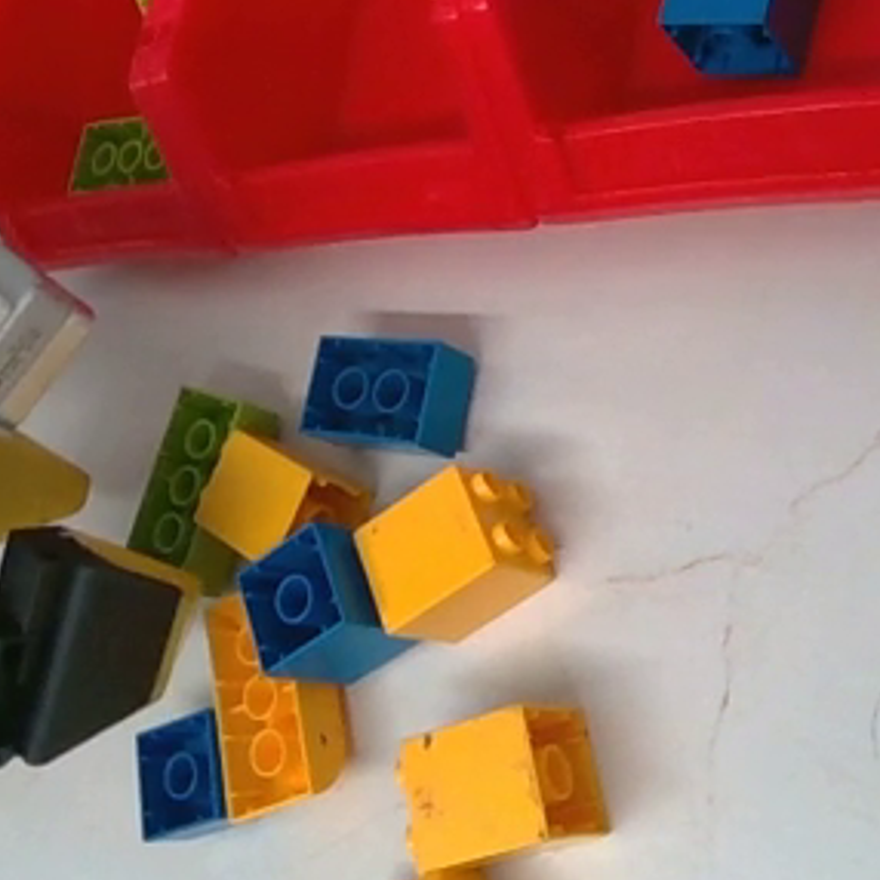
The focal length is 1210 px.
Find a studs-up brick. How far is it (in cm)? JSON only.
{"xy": [506, 783], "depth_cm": 28.9}
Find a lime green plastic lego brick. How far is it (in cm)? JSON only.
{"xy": [204, 416], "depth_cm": 41.2}
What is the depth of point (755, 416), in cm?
31.8
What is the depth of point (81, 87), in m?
0.495
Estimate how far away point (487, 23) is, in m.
0.311
